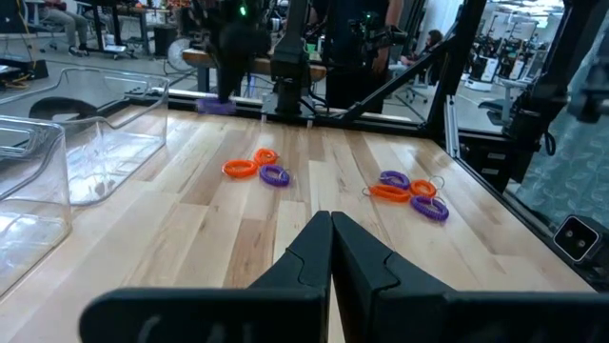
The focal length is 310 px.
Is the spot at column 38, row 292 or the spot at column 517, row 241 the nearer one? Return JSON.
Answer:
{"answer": "spot at column 38, row 292"}
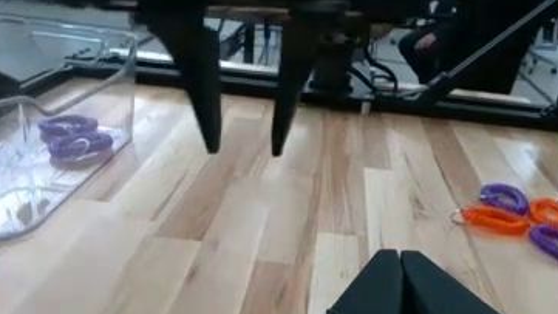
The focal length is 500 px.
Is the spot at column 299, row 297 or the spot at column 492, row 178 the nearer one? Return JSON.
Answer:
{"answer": "spot at column 299, row 297"}
